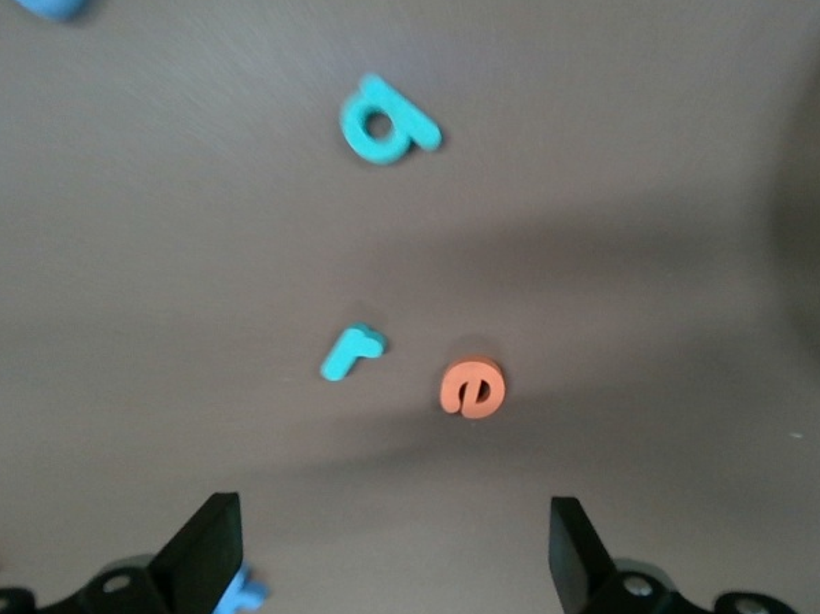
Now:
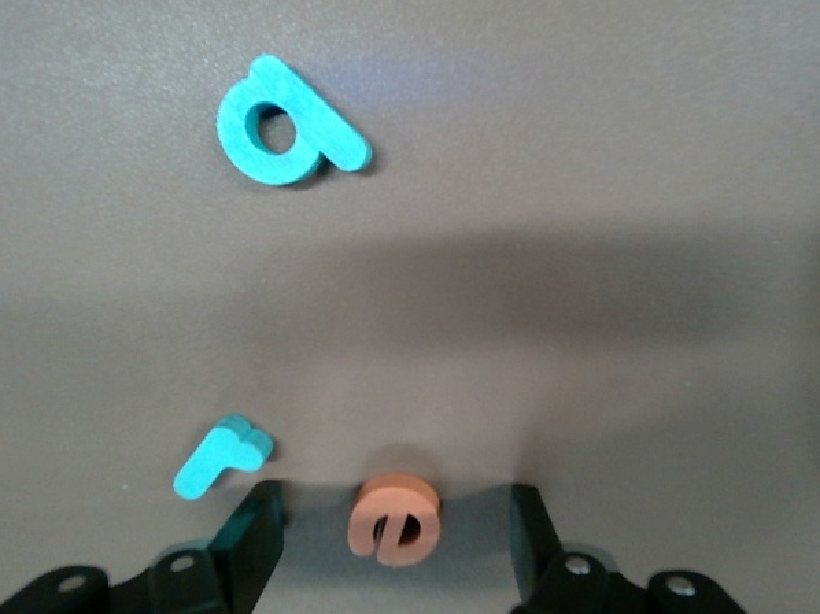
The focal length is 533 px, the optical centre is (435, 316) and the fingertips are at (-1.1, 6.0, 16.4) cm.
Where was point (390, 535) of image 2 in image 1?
[469, 395]
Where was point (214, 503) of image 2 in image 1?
[349, 384]
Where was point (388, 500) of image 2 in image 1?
[467, 371]
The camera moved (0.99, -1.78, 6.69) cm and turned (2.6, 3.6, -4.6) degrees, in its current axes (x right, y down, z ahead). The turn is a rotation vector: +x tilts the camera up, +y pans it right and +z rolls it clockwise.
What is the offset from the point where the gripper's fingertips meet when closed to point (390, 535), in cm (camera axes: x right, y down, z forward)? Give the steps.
Same point in image 1: (469, 395)
Lens distortion: small
Corrected for the turn = (469, 395) rotated by (-2.6, -3.6, 4.6) degrees = (428, 421)
Shift in y = 421 - 535 = -114 px
Pixels from centre = 421 - 316 = 105 px
Depth = (focal length * move down - pixels from centre * move ahead) / shift = (533 * (-1.78) - 105 * 6.69) / (-114) = (-948.74 - 702.45) / (-114) = -1651.19 / (-114) = 14.5 cm
Right of the camera = (x - centre x) * depth / focal length = (390 - 435) * 14.5 / 533 = -1.2 cm
Down from the camera = (y - centre y) * depth / focal length = (535 - 316) * 14.5 / 533 = 6.0 cm
Offset = (right, down, depth) - fingertips = (-1.2, 6.0, 14.5) - (-1.1, 6.0, 16.4) = (-0.1, 0.0, -1.9) cm
Between the fingers? yes
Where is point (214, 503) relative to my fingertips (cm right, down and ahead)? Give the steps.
Same point in image 1: (349, 384)
Lens distortion: small
Corrected for the turn = (349, 384) rotated by (-2.6, -3.6, 4.6) degrees = (307, 401)
Shift in y = 401 - 503 = -102 px
Pixels from centre = 401 - 316 = 85 px
Depth = (focal length * move down - pixels from centre * move ahead) / shift = (533 * (-1.78) - 85 * 6.69) / (-102) = (-948.74 - 568.65) / (-102) = -1517.39 / (-102) = 14.9 cm
Right of the camera = (x - centre x) * depth / focal length = (214 - 435) * 14.9 / 533 = -6.2 cm
Down from the camera = (y - centre y) * depth / focal length = (503 - 316) * 14.9 / 533 = 5.2 cm
Offset = (right, down, depth) - fingertips = (-6.2, 5.2, 14.9) - (-1.1, 6.0, 16.4) = (-5.1, -0.8, -1.5) cm
Between the fingers? no
